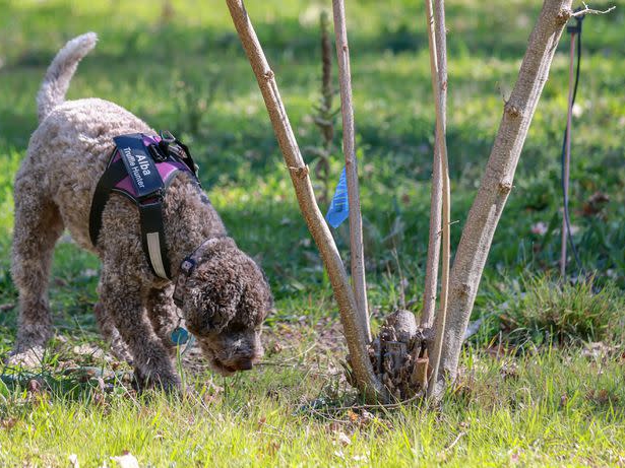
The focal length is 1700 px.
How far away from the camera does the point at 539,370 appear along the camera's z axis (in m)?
7.51

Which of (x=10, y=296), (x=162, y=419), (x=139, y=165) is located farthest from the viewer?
(x=10, y=296)

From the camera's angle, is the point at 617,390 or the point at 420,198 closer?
the point at 617,390

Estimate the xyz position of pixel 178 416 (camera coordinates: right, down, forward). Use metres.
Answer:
(-0.53, 0.72, 6.67)

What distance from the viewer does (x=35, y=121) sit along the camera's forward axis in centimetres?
1682

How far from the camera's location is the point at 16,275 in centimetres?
927

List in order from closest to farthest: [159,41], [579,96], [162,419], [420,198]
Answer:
[162,419] < [420,198] < [579,96] < [159,41]

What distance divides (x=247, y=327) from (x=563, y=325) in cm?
194

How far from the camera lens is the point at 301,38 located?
2358 centimetres

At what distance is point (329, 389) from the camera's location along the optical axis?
733 cm

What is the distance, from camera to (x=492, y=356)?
27.5ft

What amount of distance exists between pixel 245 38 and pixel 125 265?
210cm

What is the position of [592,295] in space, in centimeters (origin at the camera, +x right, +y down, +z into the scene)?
(143, 32, 866)

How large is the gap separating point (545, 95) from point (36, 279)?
9044 mm

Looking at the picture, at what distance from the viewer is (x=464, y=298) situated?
688cm

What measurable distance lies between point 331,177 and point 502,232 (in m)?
2.05

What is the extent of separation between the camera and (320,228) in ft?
21.8

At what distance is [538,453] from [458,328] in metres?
0.97

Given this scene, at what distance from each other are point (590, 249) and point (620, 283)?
0.69m

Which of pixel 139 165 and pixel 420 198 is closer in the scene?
pixel 139 165

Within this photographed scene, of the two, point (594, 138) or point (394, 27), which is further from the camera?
point (394, 27)

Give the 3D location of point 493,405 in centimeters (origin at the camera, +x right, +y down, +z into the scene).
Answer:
(74, 70, 694)

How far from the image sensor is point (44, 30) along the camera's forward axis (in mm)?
24725
